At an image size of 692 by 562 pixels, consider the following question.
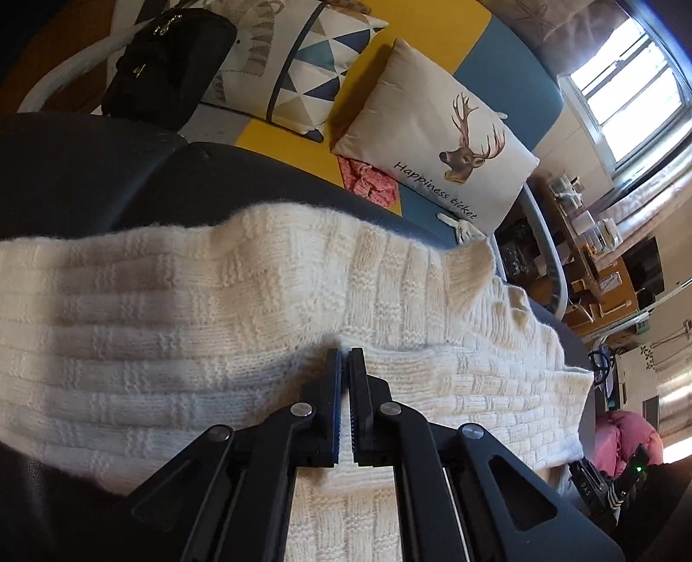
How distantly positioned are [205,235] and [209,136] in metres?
0.428

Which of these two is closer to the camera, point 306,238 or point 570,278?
point 306,238

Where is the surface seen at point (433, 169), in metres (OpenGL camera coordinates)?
(0.205, 0.266, -0.526)

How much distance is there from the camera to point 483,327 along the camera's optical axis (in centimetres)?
19.7

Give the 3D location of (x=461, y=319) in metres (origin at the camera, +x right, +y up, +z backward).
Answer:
(0.091, -0.023, -0.186)

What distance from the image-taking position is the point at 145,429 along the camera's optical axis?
73 mm

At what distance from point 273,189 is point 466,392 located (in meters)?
0.190

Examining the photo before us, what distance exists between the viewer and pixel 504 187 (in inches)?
22.12

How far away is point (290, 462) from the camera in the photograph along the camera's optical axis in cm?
5.8

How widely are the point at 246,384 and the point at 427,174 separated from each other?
1.889ft

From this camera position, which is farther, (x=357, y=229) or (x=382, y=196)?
(x=382, y=196)

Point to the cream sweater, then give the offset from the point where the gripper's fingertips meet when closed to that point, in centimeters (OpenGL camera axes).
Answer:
(182, 329), offset (-6.8, 1.8, 3.3)

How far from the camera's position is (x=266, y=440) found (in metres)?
0.062

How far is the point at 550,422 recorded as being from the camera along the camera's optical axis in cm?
19.7

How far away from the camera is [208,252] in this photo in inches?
4.51

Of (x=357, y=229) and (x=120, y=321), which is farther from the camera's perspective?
(x=357, y=229)

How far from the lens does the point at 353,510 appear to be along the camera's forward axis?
0.100 metres

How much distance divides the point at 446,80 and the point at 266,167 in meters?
0.504
